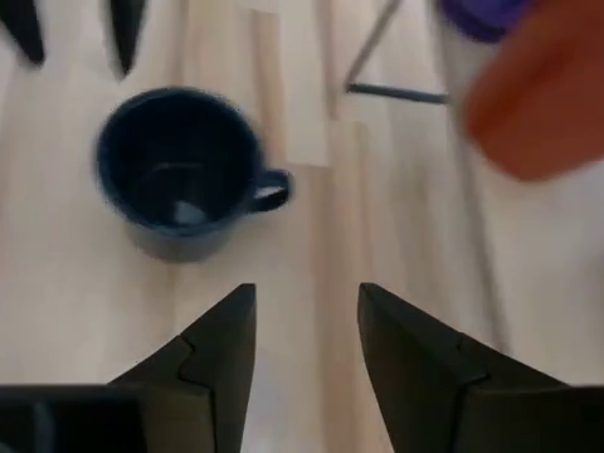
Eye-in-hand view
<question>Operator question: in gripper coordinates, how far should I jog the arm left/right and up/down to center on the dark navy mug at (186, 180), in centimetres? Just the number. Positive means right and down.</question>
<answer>-8.7, 2.6</answer>
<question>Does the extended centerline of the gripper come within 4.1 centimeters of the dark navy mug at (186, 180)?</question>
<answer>no</answer>
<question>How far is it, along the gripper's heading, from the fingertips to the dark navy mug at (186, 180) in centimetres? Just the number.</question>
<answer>23.5</answer>
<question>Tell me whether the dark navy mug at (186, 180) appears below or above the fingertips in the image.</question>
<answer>above</answer>
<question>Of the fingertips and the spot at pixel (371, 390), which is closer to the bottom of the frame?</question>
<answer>the spot at pixel (371, 390)</answer>
